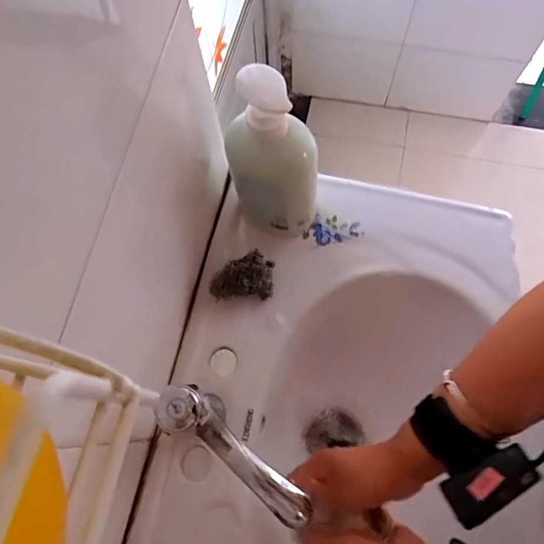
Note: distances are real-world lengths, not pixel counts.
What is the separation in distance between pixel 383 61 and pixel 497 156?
445mm

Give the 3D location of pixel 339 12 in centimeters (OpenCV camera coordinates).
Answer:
(17.4, -66.9, 118.8)

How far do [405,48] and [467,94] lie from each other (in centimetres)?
25.7

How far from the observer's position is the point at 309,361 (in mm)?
551

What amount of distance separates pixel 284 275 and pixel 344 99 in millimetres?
1097

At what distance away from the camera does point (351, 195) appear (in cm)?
55.8

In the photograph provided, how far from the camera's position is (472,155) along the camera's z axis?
138.5 centimetres

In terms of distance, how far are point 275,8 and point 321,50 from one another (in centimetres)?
17.7

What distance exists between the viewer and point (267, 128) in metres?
0.392

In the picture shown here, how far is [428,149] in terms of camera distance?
4.588 feet

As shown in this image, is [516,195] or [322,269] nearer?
[322,269]

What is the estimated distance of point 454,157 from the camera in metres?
1.396

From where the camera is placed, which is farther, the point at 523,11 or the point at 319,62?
the point at 319,62

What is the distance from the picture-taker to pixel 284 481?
365 mm

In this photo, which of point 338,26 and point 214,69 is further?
point 338,26

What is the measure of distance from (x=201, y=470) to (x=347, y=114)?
129.9 cm

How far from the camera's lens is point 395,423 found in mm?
558

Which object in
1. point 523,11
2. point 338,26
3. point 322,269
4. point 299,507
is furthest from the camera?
point 338,26

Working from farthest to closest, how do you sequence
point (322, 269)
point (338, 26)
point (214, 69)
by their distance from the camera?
point (338, 26), point (214, 69), point (322, 269)

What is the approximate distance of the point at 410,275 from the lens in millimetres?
529

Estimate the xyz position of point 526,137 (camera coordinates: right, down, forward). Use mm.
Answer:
(755, -400, 1368)

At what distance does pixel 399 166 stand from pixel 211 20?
77.9cm

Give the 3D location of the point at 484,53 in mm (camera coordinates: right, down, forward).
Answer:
(564, -581, 1223)
